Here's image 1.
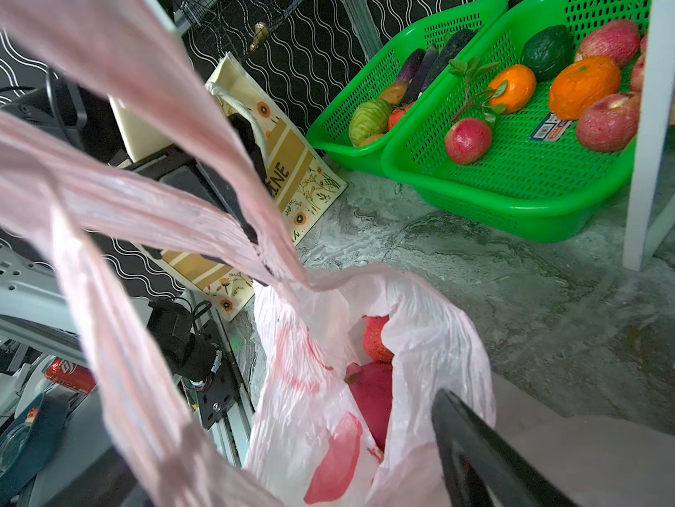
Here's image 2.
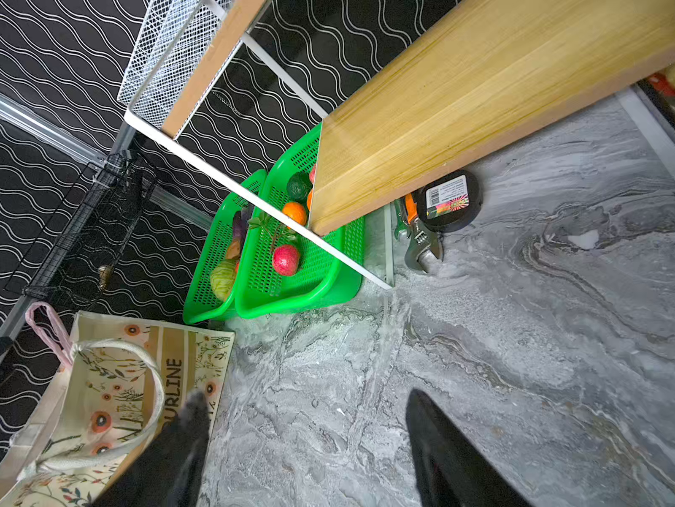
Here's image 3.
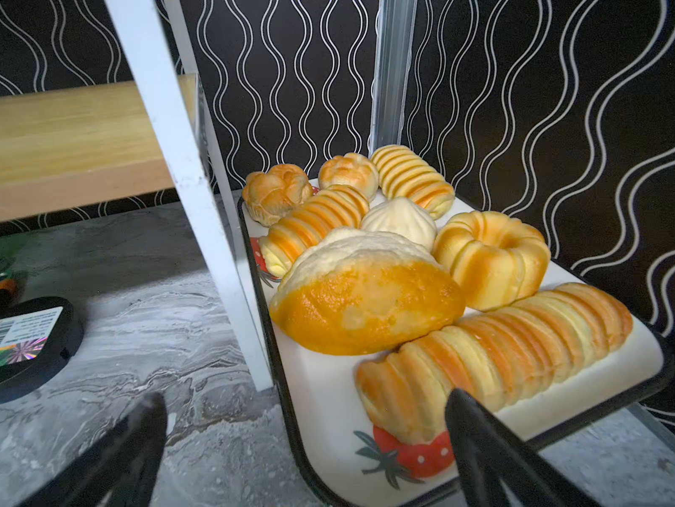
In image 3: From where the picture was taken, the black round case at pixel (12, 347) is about 19.3cm away.
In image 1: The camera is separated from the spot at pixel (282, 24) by 63.2cm.
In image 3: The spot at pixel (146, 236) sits 33.4cm from the camera.
